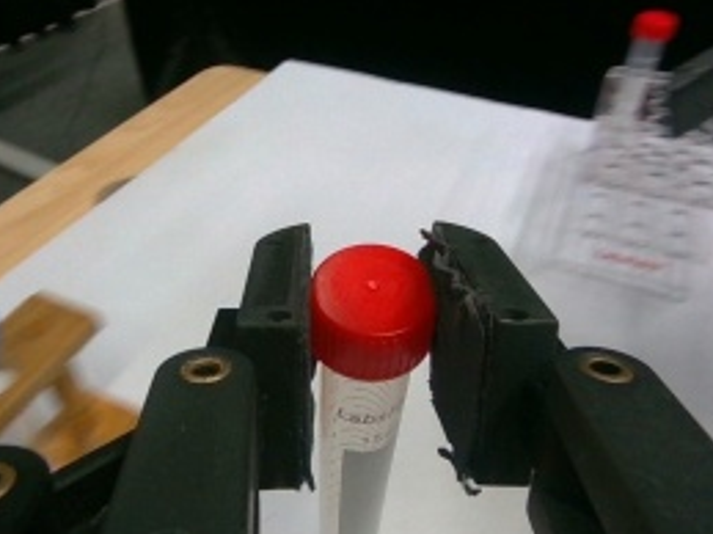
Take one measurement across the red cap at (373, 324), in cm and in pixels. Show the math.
True size ≈ 2.2 cm
Endpoints: (373, 246), (373, 378)
Size in pixels = 378 - 246 = 132 px
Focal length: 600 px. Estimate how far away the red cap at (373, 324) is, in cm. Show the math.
Depth = focal length · true size / size in pixels = 600 · 2.2 / 132 = 10.0 cm
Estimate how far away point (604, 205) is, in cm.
36.1
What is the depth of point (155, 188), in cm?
47.1
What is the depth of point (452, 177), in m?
0.472
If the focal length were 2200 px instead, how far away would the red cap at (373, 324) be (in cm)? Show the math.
Depth = focal length · true size / size in pixels = 2200 · 2.2 / 132 = 36.7 cm
